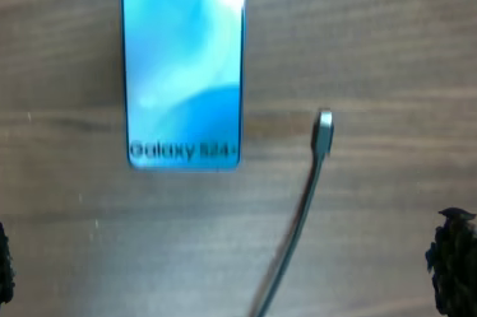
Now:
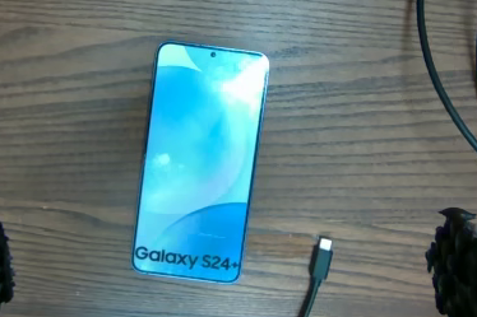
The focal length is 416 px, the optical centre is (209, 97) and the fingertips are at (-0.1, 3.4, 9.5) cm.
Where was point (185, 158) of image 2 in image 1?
[167, 47]
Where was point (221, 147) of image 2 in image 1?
[204, 29]
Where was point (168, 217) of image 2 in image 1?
[159, 110]
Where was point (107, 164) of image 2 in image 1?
[86, 65]
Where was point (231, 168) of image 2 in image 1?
[218, 52]
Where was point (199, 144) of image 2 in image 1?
[180, 30]
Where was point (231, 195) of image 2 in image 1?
[221, 80]
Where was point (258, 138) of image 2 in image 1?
[243, 15]
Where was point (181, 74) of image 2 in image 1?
out of view
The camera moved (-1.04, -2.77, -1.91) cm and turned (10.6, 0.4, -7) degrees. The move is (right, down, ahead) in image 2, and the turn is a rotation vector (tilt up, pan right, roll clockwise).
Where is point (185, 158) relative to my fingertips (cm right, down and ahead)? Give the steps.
Same point in image 1: (167, 47)
Lens distortion: small
Without the rotation = (167, 47) rotated by (-10.6, -0.4, 7) degrees = (166, 119)
Shift in y = 119 - 158 = -39 px
Pixels from centre = 119 - 97 = 22 px
Depth = (focal length * move down - pixels from centre * move ahead) / shift = (416 * (-2.77) - 22 * (-1.91)) / (-39) = (-1152.32 - (-42.02)) / (-39) = -1110.3 / (-39) = 28.5 cm
Right of the camera = (x - centre x) * depth / focal length = (185 - 209) * 28.5 / 416 = -1.6 cm
Down from the camera = (y - centre y) * depth / focal length = (158 - 97) * 28.5 / 416 = 4.2 cm
Offset = (right, down, depth) - fingertips = (-1.6, 4.2, 28.5) - (-0.1, 3.4, 9.5) = (-1.5, 0.8, 19.0) cm
If I closed now, would that point be between the fingertips? no
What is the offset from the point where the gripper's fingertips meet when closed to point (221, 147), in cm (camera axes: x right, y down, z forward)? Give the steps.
Same point in image 1: (204, 29)
Lens distortion: small
Without the rotation = (204, 29) rotated by (-10.6, -0.4, 7) degrees = (205, 106)
Shift in y = 106 - 147 = -41 px
Pixels from centre = 106 - 97 = 9 px
Depth = (focal length * move down - pixels from centre * move ahead) / shift = (416 * (-2.77) - 9 * (-1.91)) / (-41) = (-1152.32 - (-17.19)) / (-41) = -1135.13 / (-41) = 27.7 cm
Right of the camera = (x - centre x) * depth / focal length = (221 - 209) * 27.7 / 416 = 0.8 cm
Down from the camera = (y - centre y) * depth / focal length = (147 - 97) * 27.7 / 416 = 3.3 cm
Offset = (right, down, depth) - fingertips = (0.8, 3.3, 27.7) - (-0.1, 3.4, 9.5) = (0.9, -0.1, 18.2) cm
If I closed now, would that point be between the fingertips? no
